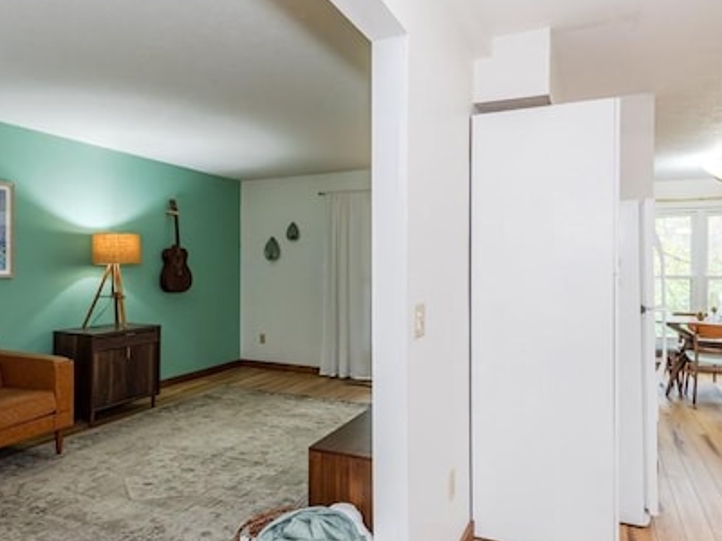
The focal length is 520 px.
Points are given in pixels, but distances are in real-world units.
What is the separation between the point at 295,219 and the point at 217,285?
1217 millimetres

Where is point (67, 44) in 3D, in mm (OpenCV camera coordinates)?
(-1441, -1111, 2493)

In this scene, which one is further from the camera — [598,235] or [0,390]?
[0,390]

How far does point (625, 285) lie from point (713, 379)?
172 inches

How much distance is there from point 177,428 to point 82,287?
1544 mm

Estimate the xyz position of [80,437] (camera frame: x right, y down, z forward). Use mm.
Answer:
(-2060, 1221, 3720)

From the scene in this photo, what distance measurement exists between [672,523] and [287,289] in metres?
4.50

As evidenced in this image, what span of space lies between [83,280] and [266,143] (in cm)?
200

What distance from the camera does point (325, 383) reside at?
225 inches

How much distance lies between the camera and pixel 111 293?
467 centimetres

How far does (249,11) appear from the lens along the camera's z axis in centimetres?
220

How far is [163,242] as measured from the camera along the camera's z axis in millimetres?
5297

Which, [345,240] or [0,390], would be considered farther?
[345,240]

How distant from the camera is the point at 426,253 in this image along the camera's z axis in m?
1.84

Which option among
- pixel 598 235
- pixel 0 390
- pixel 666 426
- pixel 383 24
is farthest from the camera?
pixel 666 426

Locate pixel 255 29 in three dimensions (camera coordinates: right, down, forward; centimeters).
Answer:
(-49, -111, 238)

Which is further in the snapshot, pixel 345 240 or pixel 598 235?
pixel 345 240

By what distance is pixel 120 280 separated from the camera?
15.1ft

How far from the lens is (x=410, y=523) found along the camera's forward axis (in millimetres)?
1637

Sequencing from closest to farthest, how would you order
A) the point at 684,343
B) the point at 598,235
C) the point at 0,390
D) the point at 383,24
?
the point at 383,24
the point at 598,235
the point at 0,390
the point at 684,343

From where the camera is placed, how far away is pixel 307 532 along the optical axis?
180 cm

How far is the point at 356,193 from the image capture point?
19.2 ft

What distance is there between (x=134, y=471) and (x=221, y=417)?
1.23 meters
